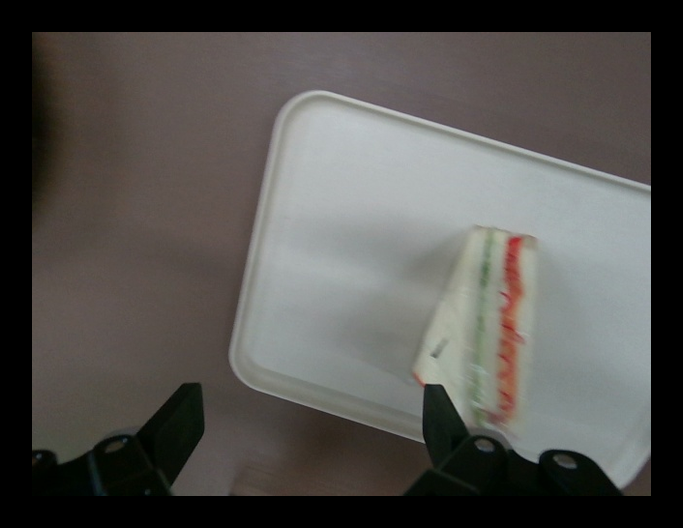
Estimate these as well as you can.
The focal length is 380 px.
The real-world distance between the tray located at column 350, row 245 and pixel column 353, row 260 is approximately 13 millimeters.
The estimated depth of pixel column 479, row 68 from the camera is 263 millimeters.
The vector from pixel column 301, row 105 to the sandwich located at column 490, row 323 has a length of 209 millimeters.
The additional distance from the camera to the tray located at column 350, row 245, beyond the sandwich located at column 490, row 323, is 64 millimeters.
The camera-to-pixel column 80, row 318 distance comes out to 368 millimeters.
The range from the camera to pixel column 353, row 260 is 315 millimeters.
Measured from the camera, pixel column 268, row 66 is 279 millimeters away.
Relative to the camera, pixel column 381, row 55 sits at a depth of 268 millimeters.
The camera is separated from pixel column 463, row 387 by 253 millimeters.
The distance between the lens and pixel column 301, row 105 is 283 millimeters.
